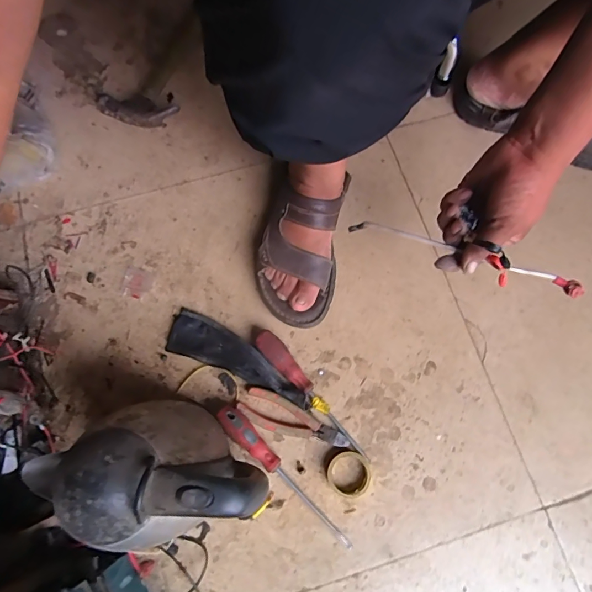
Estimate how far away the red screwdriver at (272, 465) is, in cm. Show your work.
Opposite edges: (218, 410), (350, 543)
Real size parallel to the image plane ≈ 23.7 cm
Size in pixels = √((350 - 218)² + (543 - 410)²) = 187 px
Focal length ≈ 420 px
Distance = focal length × real size / size in pixels = 420 × 23.7 / 187 = 53.2 cm
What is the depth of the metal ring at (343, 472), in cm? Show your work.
Opposite edges: (349, 450), (349, 498)
Real size parallel to the image plane ≈ 6.1 cm
Size in pixels = 498 - 450 = 48 px
Distance = focal length × real size / size in pixels = 420 × 6.1 / 48 = 53.4 cm
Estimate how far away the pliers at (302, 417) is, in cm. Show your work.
Opposite edges: (239, 398), (349, 445)
Real size parallel to the image plane ≈ 16.0 cm
Size in pixels = √((349 - 239)² + (445 - 398)²) = 120 px
Distance = focal length × real size / size in pixels = 420 × 16.0 / 120 = 56.0 cm
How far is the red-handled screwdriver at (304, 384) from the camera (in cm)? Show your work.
Opposite edges: (255, 335), (365, 454)
Real size parallel to the image plane ≈ 21.8 cm
Size in pixels = √((365 - 255)² + (454 - 335)²) = 162 px
Distance = focal length × real size / size in pixels = 420 × 21.8 / 162 = 56.5 cm
